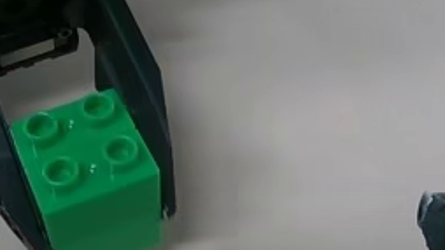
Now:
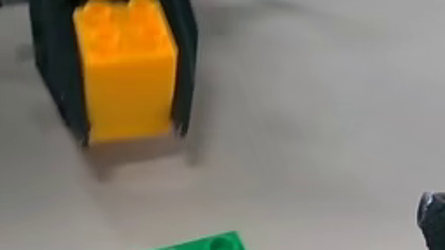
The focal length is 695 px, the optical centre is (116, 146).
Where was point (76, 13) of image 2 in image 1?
moved
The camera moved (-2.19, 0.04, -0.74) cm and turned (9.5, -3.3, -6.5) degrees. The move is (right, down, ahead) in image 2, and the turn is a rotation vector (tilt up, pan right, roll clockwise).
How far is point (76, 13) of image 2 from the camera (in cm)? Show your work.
In image 1: it moved, so can't triangulate
Depth by eye: about 24.3 cm
